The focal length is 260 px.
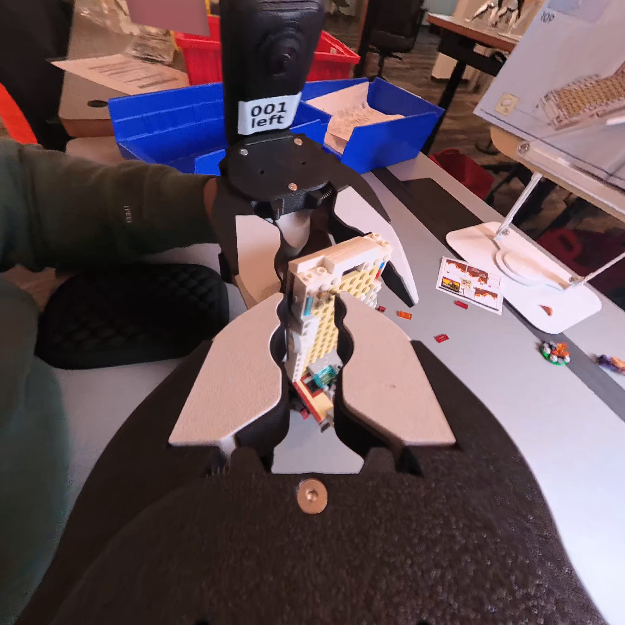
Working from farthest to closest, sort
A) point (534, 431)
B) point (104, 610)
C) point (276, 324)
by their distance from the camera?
point (534, 431) > point (276, 324) > point (104, 610)

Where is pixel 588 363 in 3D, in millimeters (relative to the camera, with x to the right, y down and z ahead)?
(368, 68, 350)

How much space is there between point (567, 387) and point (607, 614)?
0.204 metres

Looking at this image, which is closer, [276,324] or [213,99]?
[276,324]

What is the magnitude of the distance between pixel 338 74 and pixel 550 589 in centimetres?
89.7

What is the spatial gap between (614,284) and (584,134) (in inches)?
66.63

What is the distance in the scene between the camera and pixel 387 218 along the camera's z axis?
18.0 centimetres

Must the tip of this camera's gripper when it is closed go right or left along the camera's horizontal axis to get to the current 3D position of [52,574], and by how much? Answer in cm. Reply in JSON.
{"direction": "left", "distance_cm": 4.3}

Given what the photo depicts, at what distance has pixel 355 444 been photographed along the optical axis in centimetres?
7.3

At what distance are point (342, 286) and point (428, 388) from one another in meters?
0.079

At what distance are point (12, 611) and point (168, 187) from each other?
0.313 m

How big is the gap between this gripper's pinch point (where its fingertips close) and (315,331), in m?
0.022

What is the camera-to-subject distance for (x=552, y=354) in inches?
13.50

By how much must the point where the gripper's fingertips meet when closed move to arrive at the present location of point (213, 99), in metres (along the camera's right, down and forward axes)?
(-0.186, -0.390, 0.346)

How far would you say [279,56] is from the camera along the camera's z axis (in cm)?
12.7

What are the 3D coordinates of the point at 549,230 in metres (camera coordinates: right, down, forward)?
(1.330, -0.458, 1.473)

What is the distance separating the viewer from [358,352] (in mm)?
89

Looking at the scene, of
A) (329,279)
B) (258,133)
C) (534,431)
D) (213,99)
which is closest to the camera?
(329,279)

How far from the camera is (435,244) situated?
0.456 meters

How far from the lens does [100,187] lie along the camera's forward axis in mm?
264

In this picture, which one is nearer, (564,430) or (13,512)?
(13,512)

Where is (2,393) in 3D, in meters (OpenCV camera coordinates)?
(-0.218, 0.057, 0.184)

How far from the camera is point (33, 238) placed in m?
0.272

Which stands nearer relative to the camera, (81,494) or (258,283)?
(81,494)

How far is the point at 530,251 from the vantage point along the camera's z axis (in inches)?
18.61

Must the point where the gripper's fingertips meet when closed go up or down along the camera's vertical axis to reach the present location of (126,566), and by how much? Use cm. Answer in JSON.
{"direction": "down", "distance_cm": 4.8}

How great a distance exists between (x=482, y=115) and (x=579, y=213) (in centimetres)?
173.1
